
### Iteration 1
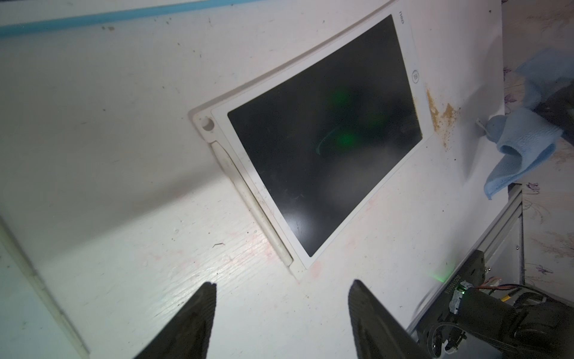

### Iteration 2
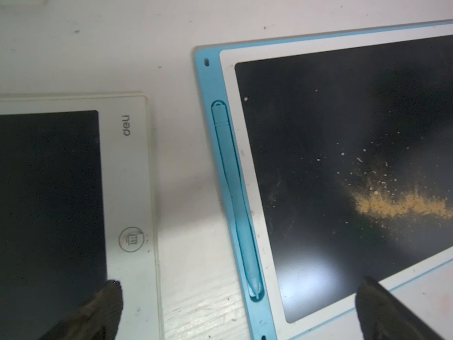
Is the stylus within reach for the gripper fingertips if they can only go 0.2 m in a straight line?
yep
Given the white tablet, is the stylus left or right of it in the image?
left
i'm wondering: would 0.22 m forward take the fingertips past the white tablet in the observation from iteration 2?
yep
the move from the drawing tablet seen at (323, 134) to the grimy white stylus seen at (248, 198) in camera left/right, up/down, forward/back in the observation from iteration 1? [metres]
0.066 m to the left, 0.054 m down, 0.027 m back
